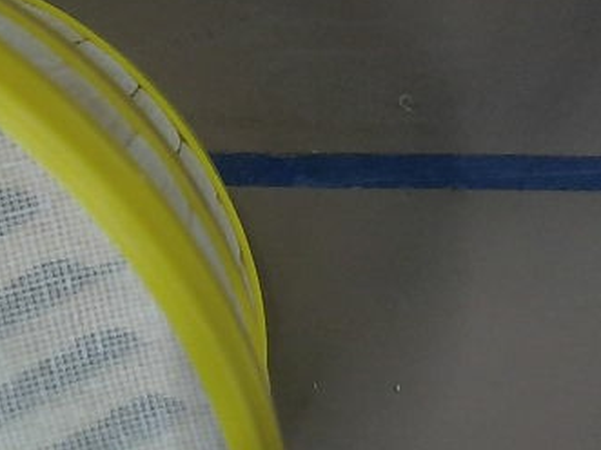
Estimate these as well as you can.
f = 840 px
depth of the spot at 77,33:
0.209 meters
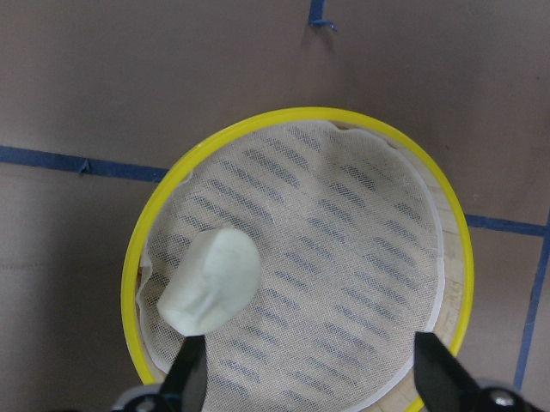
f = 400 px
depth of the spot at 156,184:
0.269 meters
